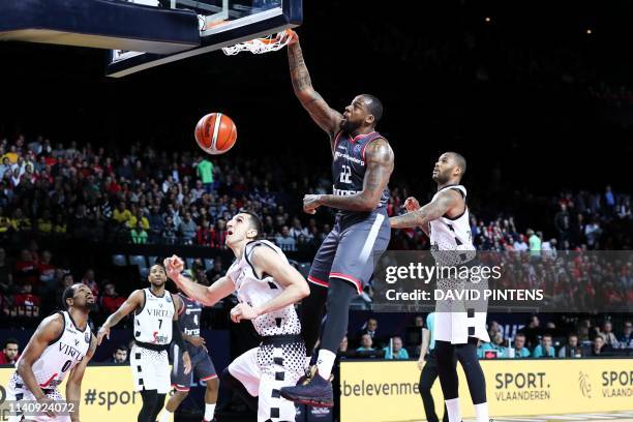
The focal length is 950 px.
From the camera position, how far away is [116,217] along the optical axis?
58.5 ft

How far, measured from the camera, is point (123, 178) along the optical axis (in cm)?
1973

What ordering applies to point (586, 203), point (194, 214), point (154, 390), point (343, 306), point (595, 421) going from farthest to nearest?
point (586, 203)
point (194, 214)
point (595, 421)
point (154, 390)
point (343, 306)

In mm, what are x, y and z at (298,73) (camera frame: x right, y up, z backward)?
(-131, 989, -6879)

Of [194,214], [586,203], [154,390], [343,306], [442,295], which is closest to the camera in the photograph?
[343,306]

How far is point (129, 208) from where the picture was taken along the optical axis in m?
18.3

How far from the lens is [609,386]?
17.0 meters

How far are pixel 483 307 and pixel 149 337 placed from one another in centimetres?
550

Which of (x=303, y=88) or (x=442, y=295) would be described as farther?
(x=442, y=295)

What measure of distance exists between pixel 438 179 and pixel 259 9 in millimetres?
2208

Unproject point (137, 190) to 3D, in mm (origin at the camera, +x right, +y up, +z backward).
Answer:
(-3577, 402, -19000)

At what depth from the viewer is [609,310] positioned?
22062mm

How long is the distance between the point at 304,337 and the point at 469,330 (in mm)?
1852

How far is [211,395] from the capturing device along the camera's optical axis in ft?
43.4

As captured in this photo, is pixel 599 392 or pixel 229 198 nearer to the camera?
pixel 599 392

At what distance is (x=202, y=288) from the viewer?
6746 mm

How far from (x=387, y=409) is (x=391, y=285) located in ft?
16.2

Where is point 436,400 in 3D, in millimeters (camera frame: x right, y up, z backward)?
(1945, -3063, -15383)

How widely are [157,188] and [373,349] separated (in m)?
5.97

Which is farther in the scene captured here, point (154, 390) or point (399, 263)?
point (399, 263)

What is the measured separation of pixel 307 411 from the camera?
14.0 metres

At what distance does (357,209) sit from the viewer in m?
6.28

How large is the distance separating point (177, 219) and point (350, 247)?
42.0 feet
